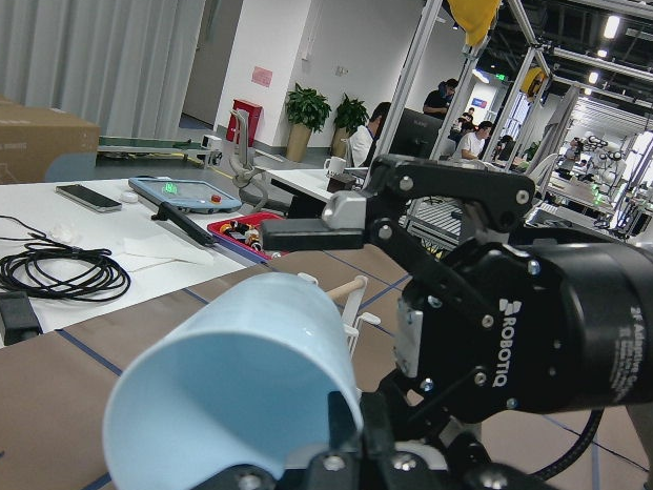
In terms of distance from the camera, does pixel (x=46, y=14) exceed pixel (x=613, y=470)? Write 1 for yes and 0 for no.
1

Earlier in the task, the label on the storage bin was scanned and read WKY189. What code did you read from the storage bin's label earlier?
The storage bin's label read WKY189.

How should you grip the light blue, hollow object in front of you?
Gently, without squeezing too hard

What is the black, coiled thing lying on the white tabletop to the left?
A cable

Seen from the camera, which is farther off, pixel (x=90, y=34) or the cup at (x=239, y=382)?
pixel (x=90, y=34)

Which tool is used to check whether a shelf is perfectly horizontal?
A spirit level

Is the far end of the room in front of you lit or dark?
It is lit, with bright ceiling lights visible in the background.

